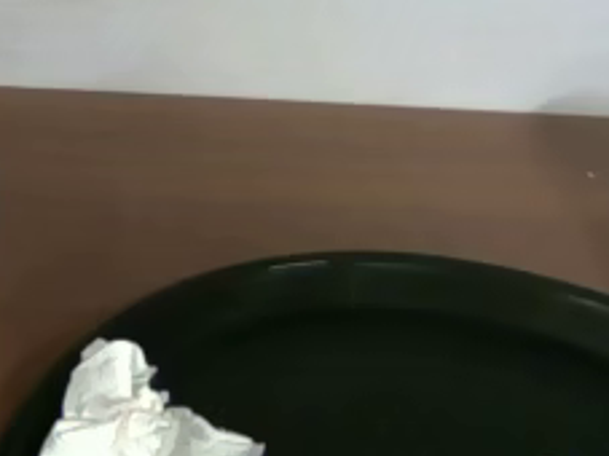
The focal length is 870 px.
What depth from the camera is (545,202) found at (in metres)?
0.58

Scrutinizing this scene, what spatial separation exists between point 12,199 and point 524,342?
27.1 cm

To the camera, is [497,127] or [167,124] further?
[497,127]

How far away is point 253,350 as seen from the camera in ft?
1.29

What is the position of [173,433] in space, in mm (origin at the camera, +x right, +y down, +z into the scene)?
(-45, 69, 294)

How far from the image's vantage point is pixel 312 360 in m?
0.40

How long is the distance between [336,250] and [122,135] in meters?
0.17

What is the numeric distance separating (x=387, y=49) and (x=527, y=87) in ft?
0.37

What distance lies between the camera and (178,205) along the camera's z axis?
0.50 meters

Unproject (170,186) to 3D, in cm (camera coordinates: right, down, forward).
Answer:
(-8.0, -2.5, 51.3)

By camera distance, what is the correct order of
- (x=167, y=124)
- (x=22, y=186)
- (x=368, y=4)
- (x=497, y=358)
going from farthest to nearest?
(x=368, y=4) > (x=167, y=124) > (x=22, y=186) > (x=497, y=358)

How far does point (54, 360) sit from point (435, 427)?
0.527 ft

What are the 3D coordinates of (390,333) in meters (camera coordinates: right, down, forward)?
(0.037, 0.049, 0.423)

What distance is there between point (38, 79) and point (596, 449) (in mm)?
419

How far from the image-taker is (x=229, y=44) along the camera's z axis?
24.40 inches

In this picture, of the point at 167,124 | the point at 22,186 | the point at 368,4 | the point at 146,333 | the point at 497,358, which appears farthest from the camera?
the point at 368,4

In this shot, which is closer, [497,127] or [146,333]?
[146,333]

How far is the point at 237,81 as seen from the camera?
63.6 cm

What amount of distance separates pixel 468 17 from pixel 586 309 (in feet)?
0.90

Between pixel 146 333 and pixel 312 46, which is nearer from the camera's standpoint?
pixel 146 333

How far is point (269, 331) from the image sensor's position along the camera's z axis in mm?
406

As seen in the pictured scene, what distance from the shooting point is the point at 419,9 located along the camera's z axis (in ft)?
2.10

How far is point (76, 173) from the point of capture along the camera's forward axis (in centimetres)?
50.6
